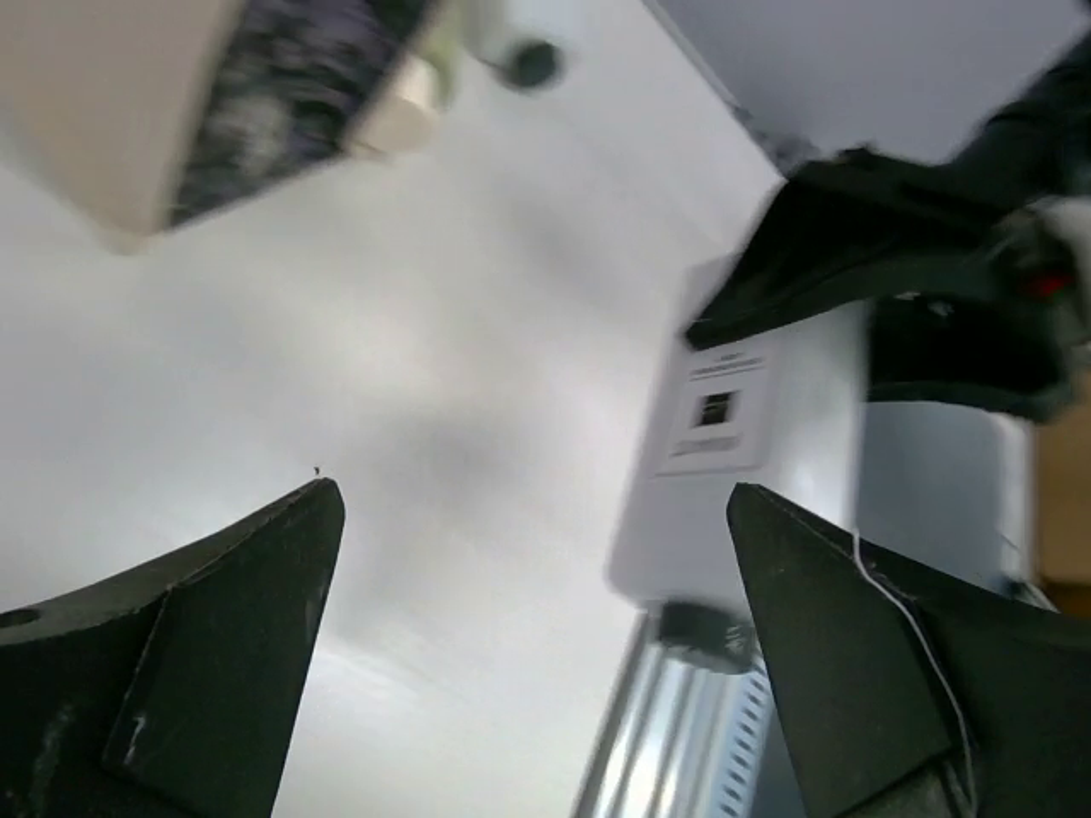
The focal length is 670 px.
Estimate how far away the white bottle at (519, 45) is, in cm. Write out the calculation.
Actual size ≈ 8.2 cm
Edges: (467, 45), (580, 45)
Size in pixels = 580 - 467 = 113 px
Depth = focal length * actual size / size in pixels = 670 * 8.2 / 113 = 48.6 cm
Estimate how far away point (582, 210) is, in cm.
50.2
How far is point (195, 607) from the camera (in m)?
0.086
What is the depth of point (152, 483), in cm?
29.0
